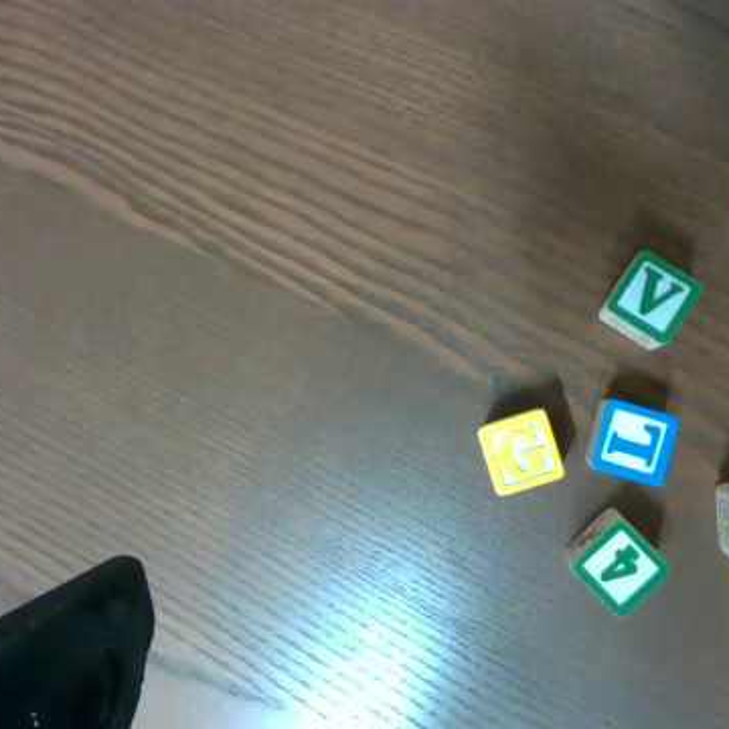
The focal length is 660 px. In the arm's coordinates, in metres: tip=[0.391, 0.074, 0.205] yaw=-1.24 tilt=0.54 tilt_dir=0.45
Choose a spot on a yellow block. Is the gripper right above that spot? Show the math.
Yellow block: pixel (517, 438)
Spot straight below the gripper: (487, 479)
Error right in the image ≈ 0.012 m
Error up in the image ≈ 0.018 m
Image right, in the arm's axes = (cos(yaw), sin(yaw)) = (cos(-1.24), sin(-1.24)) = (0.325, -0.946)
Image up, in the arm's axes = (-sin(yaw), cos(yaw)) = (0.946, 0.325)
Move = error right × image right + error up × image up = 0.012 × (0.325, -0.946) + 0.018 × (0.946, 0.325) = (0.021, -0.006) m
Target = tip + move = (0.391, 0.074) + (0.021, -0.006) = (0.412, 0.068) m
Length of the move = √(0.021² + (-0.006)²) = 0.022 m
Lined up (within 0.02 m)? 0.022 ≥ 0.02, so no
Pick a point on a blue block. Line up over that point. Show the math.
Blue block: pixel (632, 438)
Spot straight below the gripper: (487, 479)
Error right in the image ≈ 0.060 m
Error up in the image ≈ 0.018 m
Image right, in the arm's axes = (cos(yaw), sin(yaw)) = (cos(-1.24), sin(-1.24)) = (0.325, -0.946)
Image up, in the arm's axes = (-sin(yaw), cos(yaw)) = (0.946, 0.325)
Move = error right × image right + error up × image up = 0.060 × (0.325, -0.946) + 0.018 × (0.946, 0.325) = (0.037, -0.051) m
Target = tip + move = (0.391, 0.074) + (0.037, -0.051) = (0.428, 0.023) m
Length of the move = √(0.037² + (-0.051)²) = 0.063 m
Lined up before the move (within 0.02 m)? 0.063 ≥ 0.02, so no
